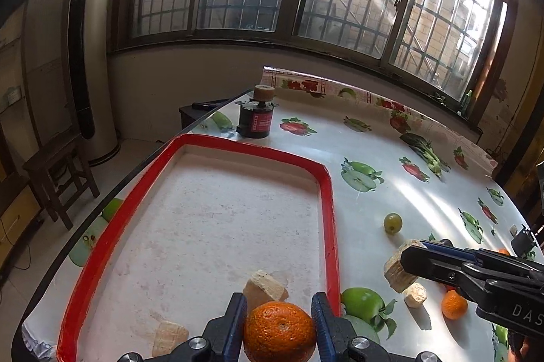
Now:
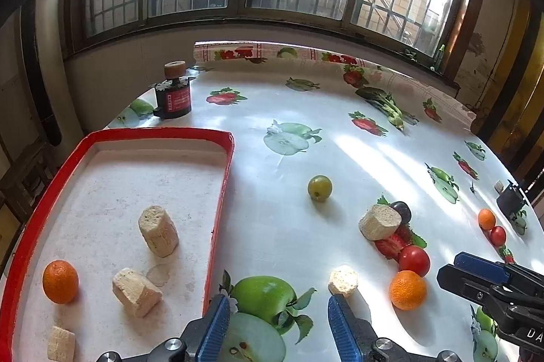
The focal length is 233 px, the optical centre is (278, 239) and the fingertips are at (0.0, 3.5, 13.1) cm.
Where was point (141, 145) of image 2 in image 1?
[233, 157]
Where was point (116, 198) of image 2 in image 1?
[220, 203]
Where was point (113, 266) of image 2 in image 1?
[228, 267]
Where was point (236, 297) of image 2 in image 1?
[344, 303]
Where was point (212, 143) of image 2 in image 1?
[305, 171]
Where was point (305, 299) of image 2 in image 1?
[390, 307]
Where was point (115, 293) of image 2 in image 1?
[247, 292]
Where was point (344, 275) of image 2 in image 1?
[417, 290]
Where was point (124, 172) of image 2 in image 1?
[222, 180]
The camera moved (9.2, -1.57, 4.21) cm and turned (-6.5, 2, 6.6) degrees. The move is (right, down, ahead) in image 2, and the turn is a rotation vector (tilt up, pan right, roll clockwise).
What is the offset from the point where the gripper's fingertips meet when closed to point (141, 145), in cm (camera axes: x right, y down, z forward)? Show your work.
In image 1: (233, 157)
Lens distortion: too large to triangulate
Estimated depth ≈ 24.1 cm
Right of the camera ≈ -17.4 cm
Down from the camera ≈ -11.9 cm
Offset = (right, down, depth) − fingertips = (-17.4, -11.9, 24.1) − (0.0, 3.5, 13.1) = (-17.4, -15.4, 11.0) cm
Would the fingertips close on that exact spot? no
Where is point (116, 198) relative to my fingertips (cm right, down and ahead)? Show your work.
In image 1: (220, 203)
Lens distortion: too large to triangulate
Estimated depth ≈ 20.0 cm
Right of the camera ≈ -17.1 cm
Down from the camera ≈ -4.3 cm
Offset = (right, down, depth) − fingertips = (-17.1, -4.3, 20.0) − (0.0, 3.5, 13.1) = (-17.1, -7.8, 6.9) cm
Would the fingertips close on that exact spot? no
